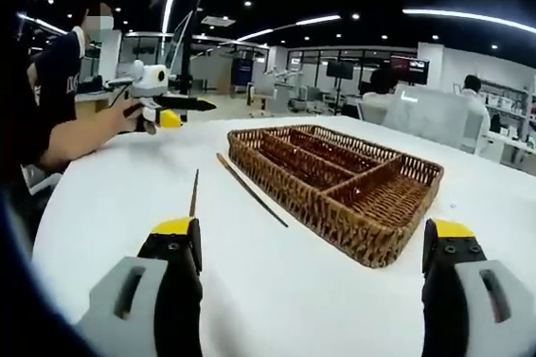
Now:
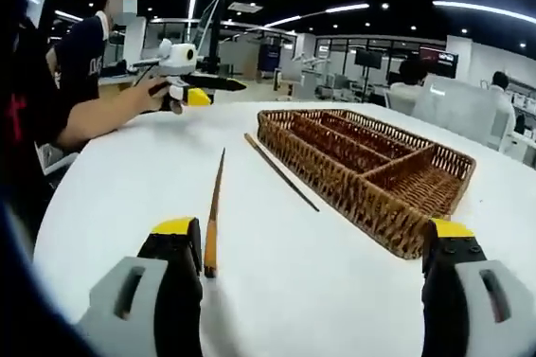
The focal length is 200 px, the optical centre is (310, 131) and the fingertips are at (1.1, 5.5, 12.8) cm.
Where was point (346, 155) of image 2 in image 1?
[313, 171]
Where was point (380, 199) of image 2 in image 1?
[341, 214]
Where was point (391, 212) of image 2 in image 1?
[353, 226]
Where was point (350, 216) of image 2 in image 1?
[317, 230]
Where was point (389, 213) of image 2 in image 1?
[351, 227]
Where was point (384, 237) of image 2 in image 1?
[350, 248]
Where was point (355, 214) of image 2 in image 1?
[322, 228]
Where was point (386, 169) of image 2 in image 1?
[350, 184]
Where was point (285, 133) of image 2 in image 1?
[253, 153]
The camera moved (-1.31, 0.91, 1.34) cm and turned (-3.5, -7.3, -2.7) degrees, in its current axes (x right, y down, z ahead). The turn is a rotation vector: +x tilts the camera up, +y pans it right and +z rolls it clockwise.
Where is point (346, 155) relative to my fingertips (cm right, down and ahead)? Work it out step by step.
Match in image 1: (313, 171)
Lens distortion: small
Without the rotation = (313, 171) rotated by (3.5, 7.3, 2.7) degrees = (337, 159)
Parallax in x = 337 − 346 = -9 px, too small to triangulate
Depth by eye ≈ 31.1 cm
Right of the camera = (x − centre x) × depth / focal length = (346 − 310) × 31.1 / 200 = 5.6 cm
Down from the camera = (y − centre y) × depth / focal length = (155 − 131) × 31.1 / 200 = 3.7 cm
From the fingertips = (right, down, depth) − fingertips = (5.6, 3.7, 31.1) − (1.1, 5.5, 12.8) = (4.5, -1.8, 18.3) cm
Would closing now pinch that exact spot? no
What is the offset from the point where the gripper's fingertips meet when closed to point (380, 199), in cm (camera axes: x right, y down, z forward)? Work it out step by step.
Match in image 1: (341, 214)
Lens distortion: too large to triangulate
Depth by eye ≈ 16.5 cm
Right of the camera ≈ 6.3 cm
Down from the camera ≈ 6.1 cm
From the fingertips = (right, down, depth) − fingertips = (6.3, 6.1, 16.5) − (1.1, 5.5, 12.8) = (5.2, 0.6, 3.7) cm
Would closing now pinch that exact spot? no
